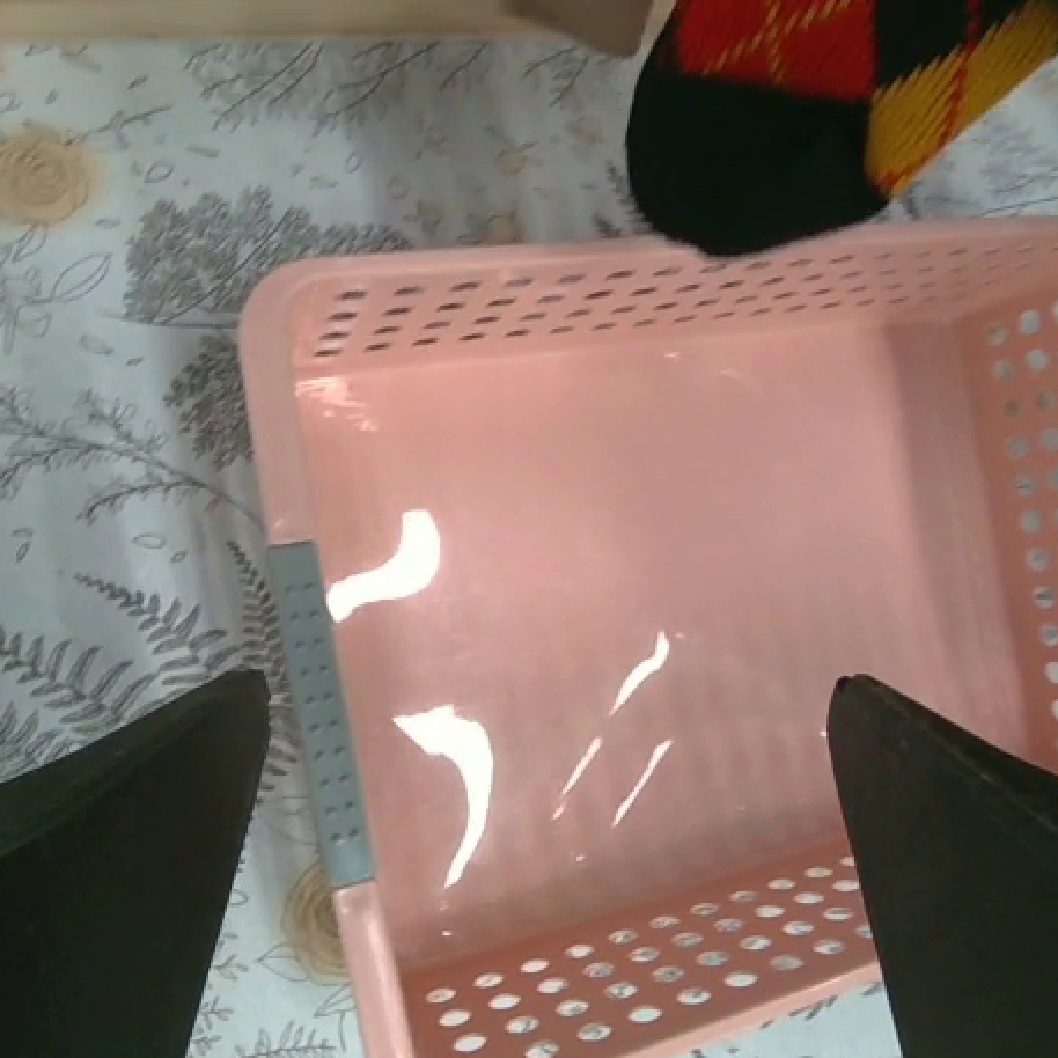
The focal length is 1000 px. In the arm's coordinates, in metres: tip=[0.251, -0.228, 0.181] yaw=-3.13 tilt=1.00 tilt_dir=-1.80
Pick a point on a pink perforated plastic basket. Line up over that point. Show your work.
Pink perforated plastic basket: pixel (672, 485)
Spot straight below the gripper: (360, 665)
Error right in the image: about 0.107 m
Error up in the image: about 0.064 m
Image right, in the arm's axes = (cos(yaw), sin(yaw)) = (cos(-3.13), sin(-3.13)) = (-1.000, -0.012)
Image up, in the arm's axes = (-sin(yaw), cos(yaw)) = (0.012, -1.000)
Move = error right * image right + error up * image up = 0.107 * (-1.000, -0.012) + 0.064 * (0.012, -1.000) = (-0.106, -0.065) m
Target = tip + move = (0.251, -0.228) + (-0.106, -0.065) = (0.145, -0.293) m
Length of the move = sqrt((-0.106)^2 + (-0.065)^2) = 0.124 m
Already lined up (within 0.02 m)? 0.124 >= 0.02, so no
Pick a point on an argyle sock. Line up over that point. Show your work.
Argyle sock: pixel (802, 93)
Spot straight below the gripper: (360, 665)
Error right in the image: about 0.052 m
Error up in the image: about 0.111 m
Image right, in the arm's axes = (cos(yaw), sin(yaw)) = (cos(-3.13), sin(-3.13)) = (-1.000, -0.012)
Image up, in the arm's axes = (-sin(yaw), cos(yaw)) = (0.012, -1.000)
Move = error right * image right + error up * image up = 0.052 * (-1.000, -0.012) + 0.111 * (0.012, -1.000) = (-0.051, -0.112) m
Target = tip + move = (0.251, -0.228) + (-0.051, -0.112) = (0.200, -0.340) m
Length of the move = sqrt((-0.051)^2 + (-0.112)^2) = 0.123 m
Already lined up (within 0.02 m)? 0.123 >= 0.02, so no
